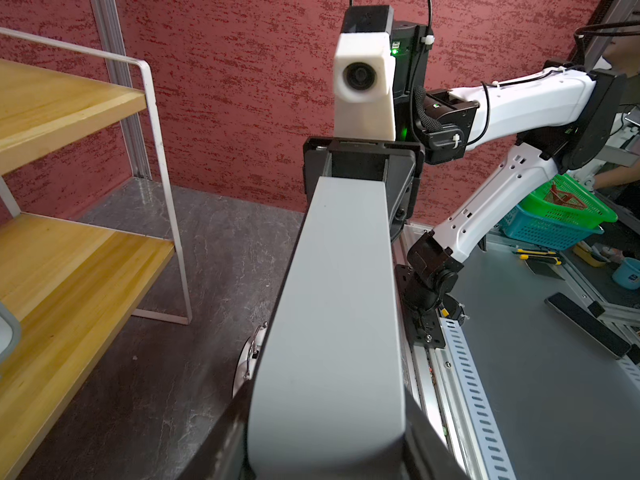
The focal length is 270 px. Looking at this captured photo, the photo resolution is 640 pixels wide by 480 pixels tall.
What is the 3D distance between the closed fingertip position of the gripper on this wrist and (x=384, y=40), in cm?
17.4

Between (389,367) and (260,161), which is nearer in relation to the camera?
(389,367)

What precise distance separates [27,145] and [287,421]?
20.7 cm

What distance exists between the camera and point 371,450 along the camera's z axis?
0.220 ft

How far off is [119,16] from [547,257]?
4.104 ft

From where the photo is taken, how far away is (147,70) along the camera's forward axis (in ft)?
0.792

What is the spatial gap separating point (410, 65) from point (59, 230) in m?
0.443

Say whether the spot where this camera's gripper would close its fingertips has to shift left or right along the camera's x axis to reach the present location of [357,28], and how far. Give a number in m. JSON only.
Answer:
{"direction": "right", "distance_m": 0.022}

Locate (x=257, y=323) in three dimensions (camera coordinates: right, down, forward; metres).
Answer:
(-0.111, 0.138, 0.479)

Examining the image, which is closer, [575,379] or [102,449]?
[102,449]

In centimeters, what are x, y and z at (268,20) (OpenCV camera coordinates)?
(-11.2, -44.6, 58.1)

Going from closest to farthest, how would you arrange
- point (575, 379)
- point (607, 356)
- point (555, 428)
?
1. point (555, 428)
2. point (575, 379)
3. point (607, 356)

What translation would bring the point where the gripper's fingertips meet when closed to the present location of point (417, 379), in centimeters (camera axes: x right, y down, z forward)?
(16.4, 17.1, 36.3)

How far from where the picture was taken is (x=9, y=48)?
0.442 meters

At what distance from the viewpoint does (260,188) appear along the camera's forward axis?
0.817 meters

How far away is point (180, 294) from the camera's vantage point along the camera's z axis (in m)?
0.493

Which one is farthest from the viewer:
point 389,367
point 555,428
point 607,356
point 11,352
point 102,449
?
point 607,356

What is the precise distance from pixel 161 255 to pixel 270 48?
20.18 inches

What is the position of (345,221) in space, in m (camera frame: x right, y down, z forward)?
(0.012, -0.008, 0.128)

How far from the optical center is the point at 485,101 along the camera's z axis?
309 mm

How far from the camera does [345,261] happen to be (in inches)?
4.24

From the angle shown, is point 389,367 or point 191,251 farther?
point 191,251

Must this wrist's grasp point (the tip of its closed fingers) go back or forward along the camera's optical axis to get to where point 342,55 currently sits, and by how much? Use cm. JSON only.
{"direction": "forward", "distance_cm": 6.2}

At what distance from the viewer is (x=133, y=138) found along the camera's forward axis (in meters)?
0.738

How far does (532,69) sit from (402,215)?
0.650m

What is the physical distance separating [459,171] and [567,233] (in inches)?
15.65

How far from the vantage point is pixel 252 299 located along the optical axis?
20.31 inches
